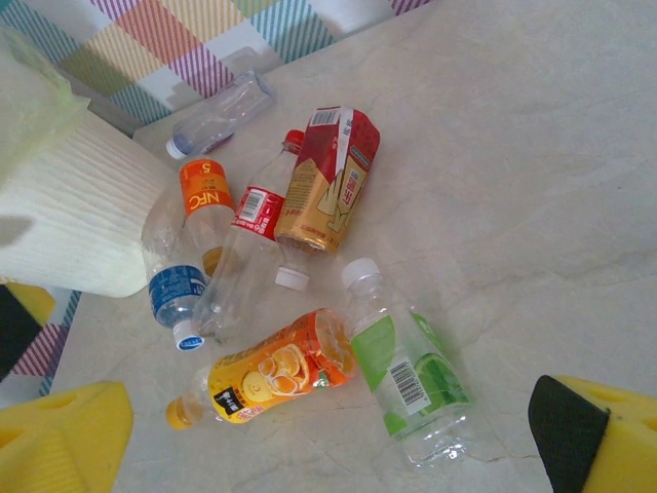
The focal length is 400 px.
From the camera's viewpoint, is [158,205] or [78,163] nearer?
[78,163]

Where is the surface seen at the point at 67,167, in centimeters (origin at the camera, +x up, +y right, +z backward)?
(8.8, -28.2, -43.9)

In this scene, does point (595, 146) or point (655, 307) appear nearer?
point (655, 307)

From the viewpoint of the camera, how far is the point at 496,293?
312mm

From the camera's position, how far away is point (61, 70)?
66.2 cm

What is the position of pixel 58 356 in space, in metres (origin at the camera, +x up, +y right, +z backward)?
(-0.190, -0.463, -0.695)

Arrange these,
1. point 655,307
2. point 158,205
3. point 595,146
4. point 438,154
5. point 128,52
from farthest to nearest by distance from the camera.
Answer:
point 128,52, point 158,205, point 438,154, point 595,146, point 655,307

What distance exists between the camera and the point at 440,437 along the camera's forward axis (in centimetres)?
25.4

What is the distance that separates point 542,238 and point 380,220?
0.473 ft

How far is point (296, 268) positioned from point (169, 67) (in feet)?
1.46

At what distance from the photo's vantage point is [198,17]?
0.54 meters

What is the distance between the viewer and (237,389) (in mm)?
344

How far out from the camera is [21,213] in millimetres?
414

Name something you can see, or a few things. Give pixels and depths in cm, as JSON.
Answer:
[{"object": "green-label bottle", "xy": [411, 380], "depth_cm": 26.7}]

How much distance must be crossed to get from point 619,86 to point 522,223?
0.13m

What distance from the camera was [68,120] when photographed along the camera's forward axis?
0.43 metres

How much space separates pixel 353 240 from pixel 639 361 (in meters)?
0.24

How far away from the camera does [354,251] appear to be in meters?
0.40
